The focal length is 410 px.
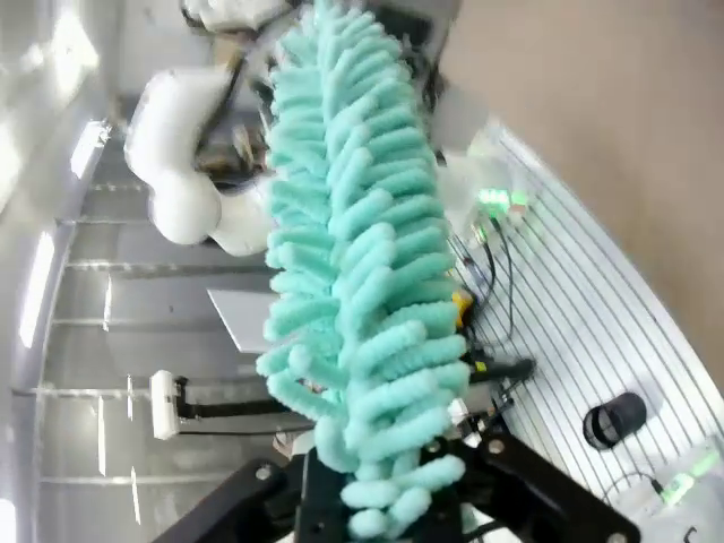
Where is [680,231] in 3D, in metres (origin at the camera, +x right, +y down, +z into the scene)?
(0.399, -0.061, 0.398)

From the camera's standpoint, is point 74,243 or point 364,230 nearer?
point 364,230

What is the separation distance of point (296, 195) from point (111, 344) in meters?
3.190

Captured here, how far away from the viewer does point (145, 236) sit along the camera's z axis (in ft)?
11.262

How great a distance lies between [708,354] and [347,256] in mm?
501

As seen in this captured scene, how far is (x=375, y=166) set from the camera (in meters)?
0.118

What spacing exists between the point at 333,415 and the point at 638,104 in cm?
58.1

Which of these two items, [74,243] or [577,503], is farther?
[74,243]

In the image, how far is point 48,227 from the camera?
9.142 feet

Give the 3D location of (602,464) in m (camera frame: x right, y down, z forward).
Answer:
(0.450, 0.347, 0.616)

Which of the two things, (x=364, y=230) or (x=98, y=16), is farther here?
(x=98, y=16)

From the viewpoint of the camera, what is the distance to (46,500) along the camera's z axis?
5.540 ft

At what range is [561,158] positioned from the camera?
569 mm

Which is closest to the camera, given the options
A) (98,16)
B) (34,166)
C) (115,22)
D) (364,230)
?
(364,230)

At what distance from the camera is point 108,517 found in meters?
1.801

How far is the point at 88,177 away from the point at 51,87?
1396 mm

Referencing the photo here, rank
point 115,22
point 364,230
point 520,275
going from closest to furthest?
point 364,230 → point 520,275 → point 115,22

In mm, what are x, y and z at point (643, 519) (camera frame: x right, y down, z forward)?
(470, 402, 477)

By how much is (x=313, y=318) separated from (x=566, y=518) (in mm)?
83

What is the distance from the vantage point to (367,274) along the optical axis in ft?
0.349

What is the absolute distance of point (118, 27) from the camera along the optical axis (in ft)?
12.333

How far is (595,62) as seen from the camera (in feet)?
1.584

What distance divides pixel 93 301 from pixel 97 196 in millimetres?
1354
